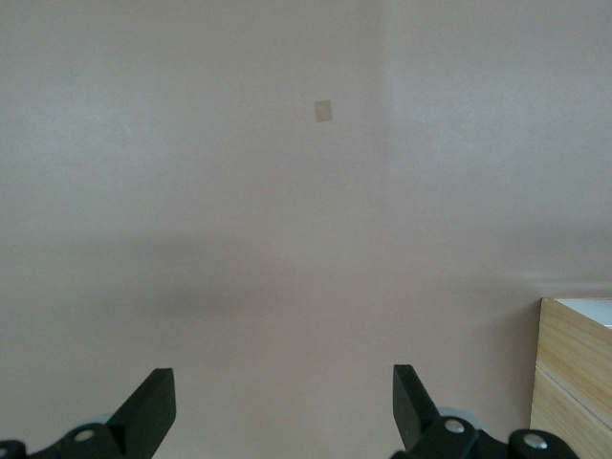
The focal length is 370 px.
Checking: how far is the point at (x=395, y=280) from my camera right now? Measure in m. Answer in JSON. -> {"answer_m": 0.586}
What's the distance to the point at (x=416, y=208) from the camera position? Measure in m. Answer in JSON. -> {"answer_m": 0.567}
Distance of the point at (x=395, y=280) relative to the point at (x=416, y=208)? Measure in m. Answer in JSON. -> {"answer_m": 0.117}
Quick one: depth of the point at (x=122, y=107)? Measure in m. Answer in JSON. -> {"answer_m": 0.552}
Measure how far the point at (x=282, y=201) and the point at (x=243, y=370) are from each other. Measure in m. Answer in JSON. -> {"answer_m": 0.291}
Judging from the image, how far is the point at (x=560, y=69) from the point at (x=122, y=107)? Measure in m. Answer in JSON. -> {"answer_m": 0.644}
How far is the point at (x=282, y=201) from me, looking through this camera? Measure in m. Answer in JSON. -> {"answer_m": 0.569}
